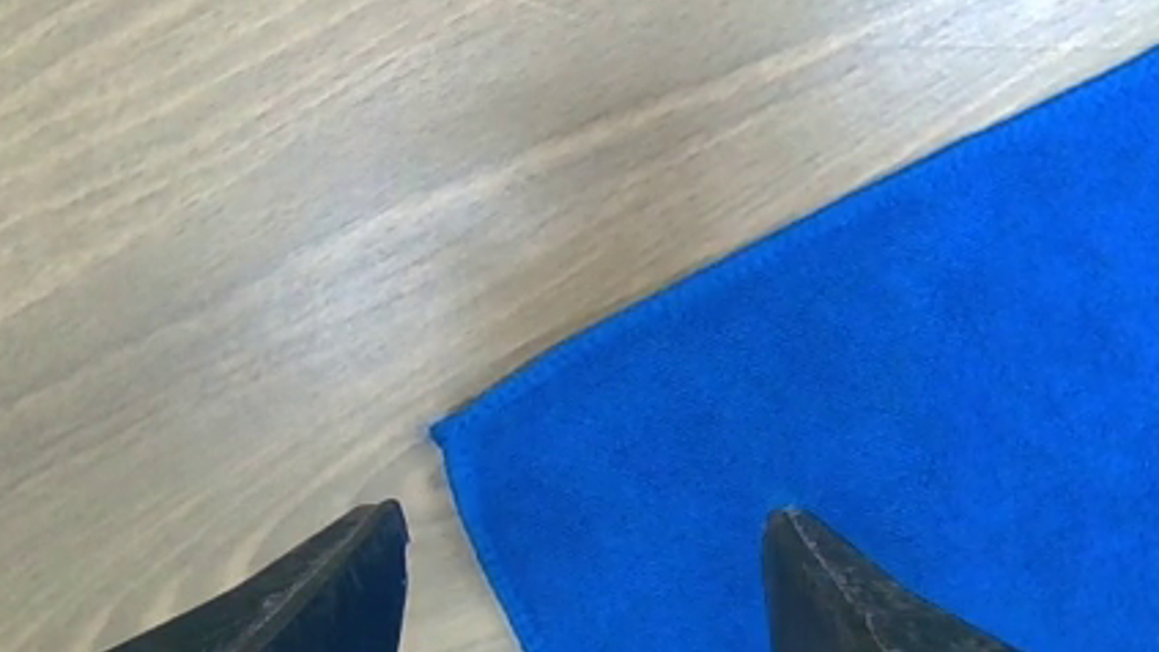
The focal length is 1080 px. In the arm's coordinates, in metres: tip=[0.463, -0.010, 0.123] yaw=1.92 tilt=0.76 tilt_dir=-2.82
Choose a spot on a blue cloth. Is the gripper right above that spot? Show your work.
Blue cloth: at (1130, 373)
Going straight down, the gripper lands at: (591, 421)
Error right in the image ≈ 0.129 m
Error up in the image ≈ 0.009 m
Image right, in the arm's axes = (cos(yaw), sin(yaw)) = (cos(1.92), sin(1.92)) = (-0.342, 0.940)
Image up, in the arm's axes = (-sin(yaw), cos(yaw)) = (-0.940, -0.342)
Move = error right · image right + error up · image up = 0.129 · (-0.342, 0.940) + 0.009 · (-0.940, -0.342) = (-0.053, 0.118) m
Goal = tip + move = (0.463, -0.010) + (-0.053, 0.118) = (0.410, 0.108) m
Length of the move = √((-0.053)² + 0.118²) = 0.129 m
Lined up (within 0.02 m)? 0.129 ≥ 0.02, so no
